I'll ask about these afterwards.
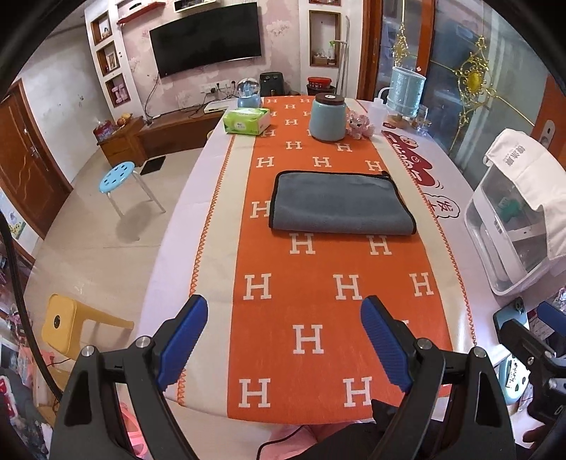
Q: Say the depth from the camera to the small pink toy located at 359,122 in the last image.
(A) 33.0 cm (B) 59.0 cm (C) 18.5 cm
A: (B)
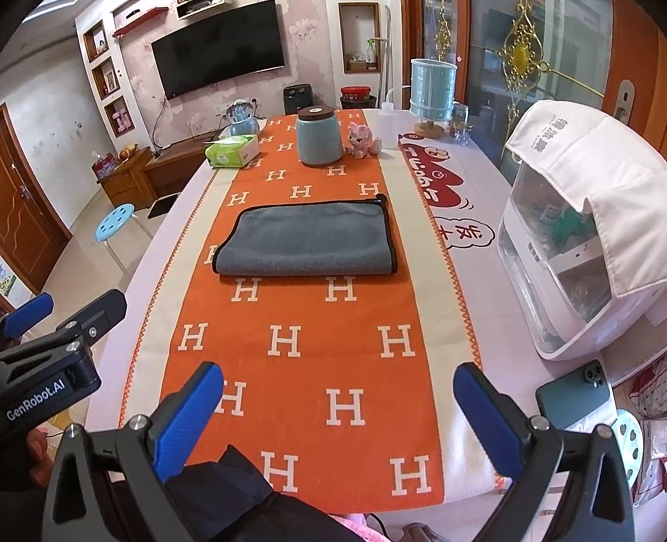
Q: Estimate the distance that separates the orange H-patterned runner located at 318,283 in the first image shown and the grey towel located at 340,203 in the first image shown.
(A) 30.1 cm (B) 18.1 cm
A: (B)
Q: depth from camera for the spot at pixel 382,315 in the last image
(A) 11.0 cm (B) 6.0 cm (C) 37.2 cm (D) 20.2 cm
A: (C)
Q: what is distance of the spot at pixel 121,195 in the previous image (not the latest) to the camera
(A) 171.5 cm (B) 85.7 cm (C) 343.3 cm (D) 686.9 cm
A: (A)
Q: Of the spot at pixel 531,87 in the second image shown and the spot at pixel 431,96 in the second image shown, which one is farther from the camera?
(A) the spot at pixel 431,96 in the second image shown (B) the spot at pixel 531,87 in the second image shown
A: (A)
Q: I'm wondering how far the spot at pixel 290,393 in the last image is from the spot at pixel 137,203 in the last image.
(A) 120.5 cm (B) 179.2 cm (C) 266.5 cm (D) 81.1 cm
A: (C)
